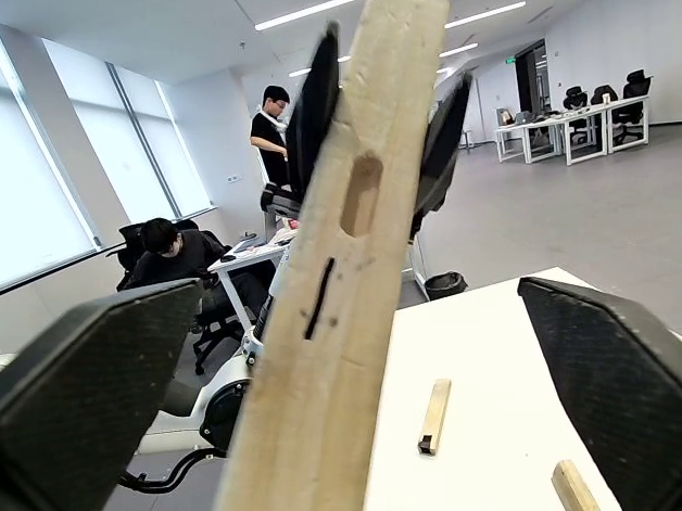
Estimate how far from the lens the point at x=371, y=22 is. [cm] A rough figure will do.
About 13 cm.

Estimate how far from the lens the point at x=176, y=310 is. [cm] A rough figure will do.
About 8 cm.

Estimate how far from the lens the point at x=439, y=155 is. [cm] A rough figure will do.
About 11 cm.

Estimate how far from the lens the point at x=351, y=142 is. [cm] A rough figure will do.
About 11 cm.

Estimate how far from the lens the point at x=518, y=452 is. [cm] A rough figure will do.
About 39 cm.

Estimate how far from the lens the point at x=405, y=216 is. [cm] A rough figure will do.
About 11 cm.

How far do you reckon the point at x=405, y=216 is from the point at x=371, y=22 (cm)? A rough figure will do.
About 8 cm.

